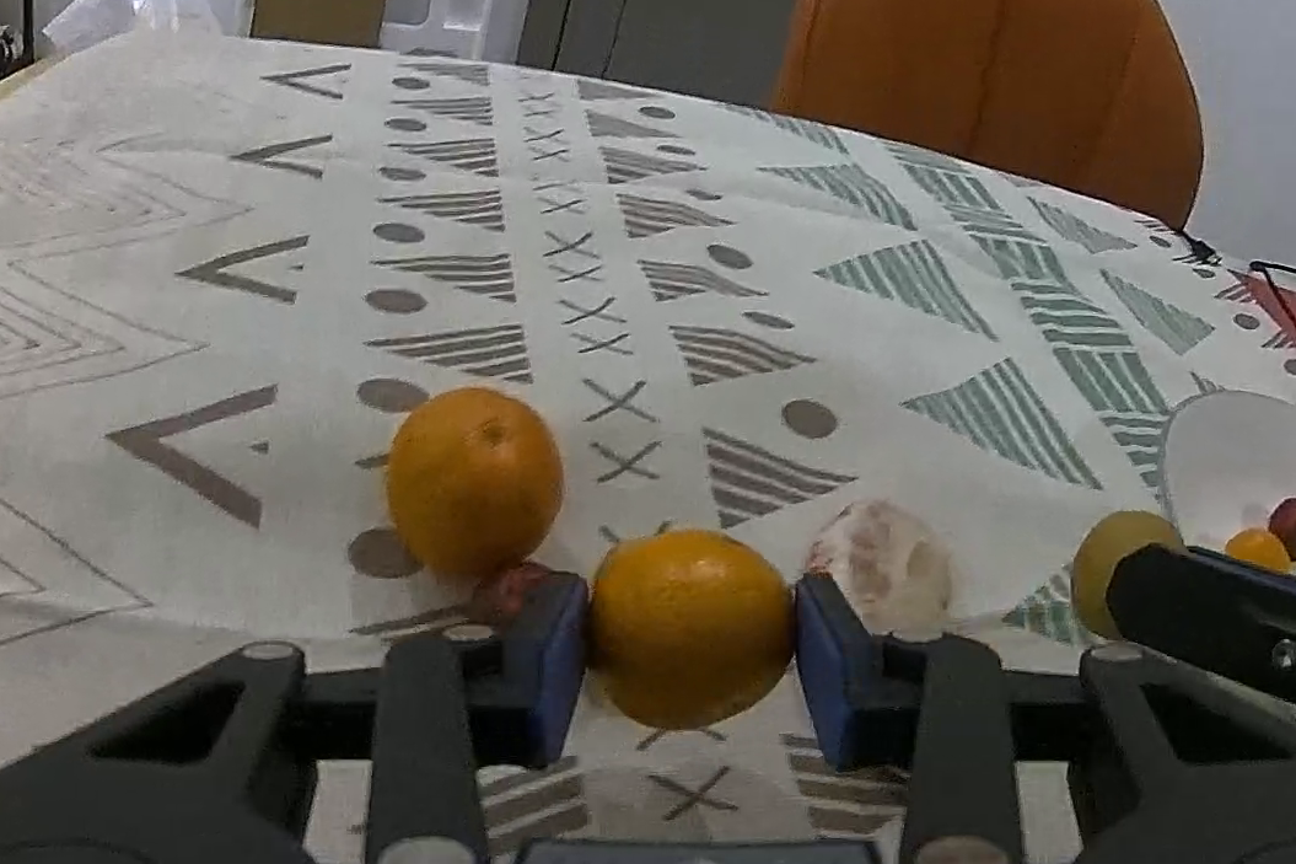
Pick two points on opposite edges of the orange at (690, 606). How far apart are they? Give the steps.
Actual size: about 3.1 cm
Opposite edges: (690, 529), (690, 730)
Size in the image = 730 - 529 = 201 px
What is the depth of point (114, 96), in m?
0.333
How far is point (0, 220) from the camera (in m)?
0.245
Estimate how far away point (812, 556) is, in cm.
22.0
